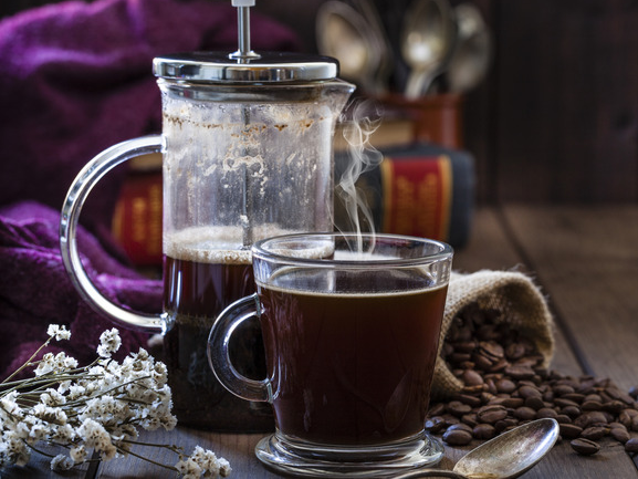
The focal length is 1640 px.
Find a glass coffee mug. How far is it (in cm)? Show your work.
Position in the image: (343, 351)
Edge pixels: (336, 475), (347, 236)
Size in pixels = √((347 − 336)² + (475 − 236)²) = 239 px
True size ≈ 9.7 cm
Distance from the camera = focal length × true size / size in pixels = 1640 × 9.7 / 239 = 66.6 cm
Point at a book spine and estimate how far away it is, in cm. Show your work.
Position in the image: (385, 191)
Edge pixels: (113, 221), (471, 188)
Size in pixels = √((471 − 113)² + (221 − 188)²) = 360 px
True size ≈ 24.4 cm
Distance from the camera = focal length × true size / size in pixels = 1640 × 24.4 / 360 = 111.2 cm
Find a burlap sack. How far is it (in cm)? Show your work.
Position in the image: (510, 309)
Edge pixels: (431, 383), (535, 284)
Size in pixels = √((535 − 431)² + (383 − 284)²) = 144 px
True size ≈ 6.9 cm
Distance from the camera = focal length × true size / size in pixels = 1640 × 6.9 / 144 = 78.6 cm
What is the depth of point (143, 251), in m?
1.06
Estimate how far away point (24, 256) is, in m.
0.79
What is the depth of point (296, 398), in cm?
67.1
